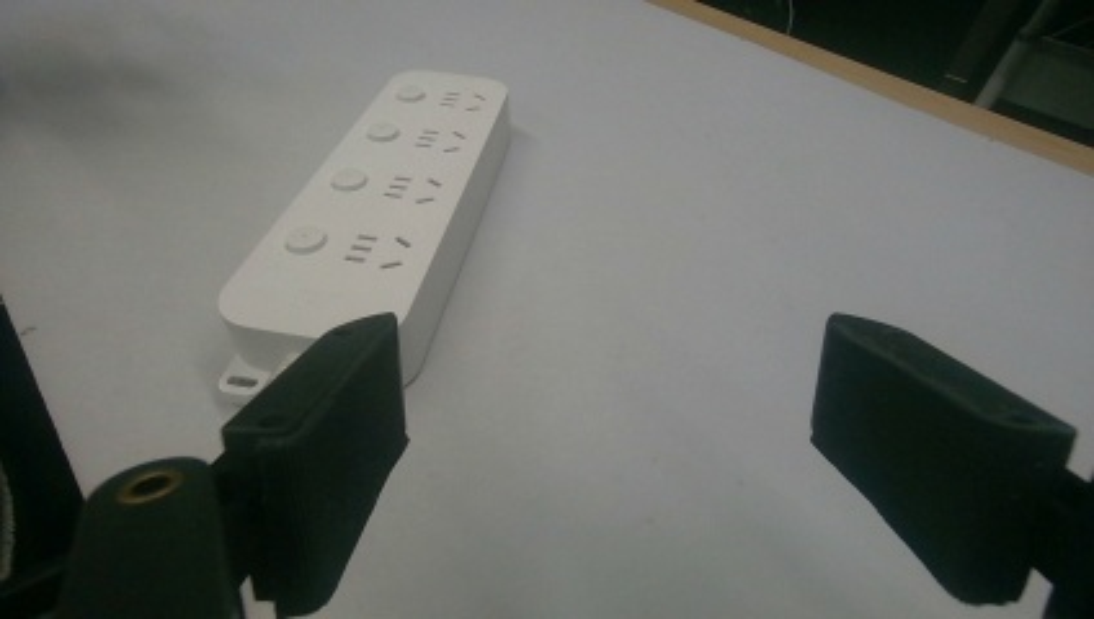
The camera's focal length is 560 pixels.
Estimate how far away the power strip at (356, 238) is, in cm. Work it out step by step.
True span ≈ 7.4 cm
Opposite edges: (286, 211), (454, 277)
Span in the image = sqrt((454 - 286)^2 + (277 - 211)^2) = 180 px
Distance from the camera = focal length * true span / span in the image = 560 * 7.4 / 180 = 23.0 cm
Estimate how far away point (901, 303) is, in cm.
26.6
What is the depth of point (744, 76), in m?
0.434
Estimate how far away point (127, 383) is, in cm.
20.5
